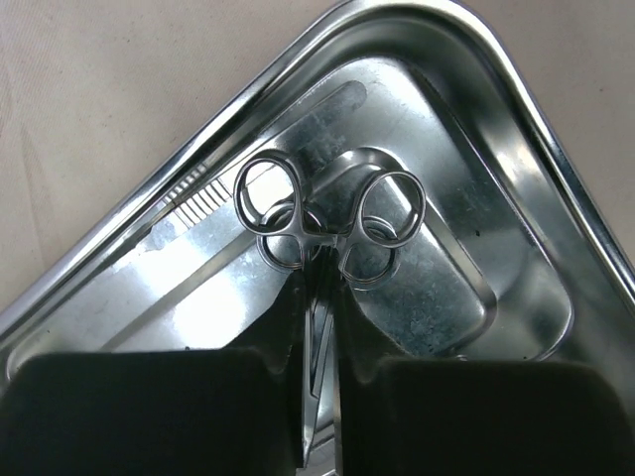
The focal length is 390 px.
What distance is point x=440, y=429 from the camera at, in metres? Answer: 0.031 metres
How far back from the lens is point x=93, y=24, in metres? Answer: 0.125 metres
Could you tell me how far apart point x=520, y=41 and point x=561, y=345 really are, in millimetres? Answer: 118 millimetres
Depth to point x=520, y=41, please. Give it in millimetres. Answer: 123 millimetres
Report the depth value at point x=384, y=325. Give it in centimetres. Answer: 16.1 centimetres
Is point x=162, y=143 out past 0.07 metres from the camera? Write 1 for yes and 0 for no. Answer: 1
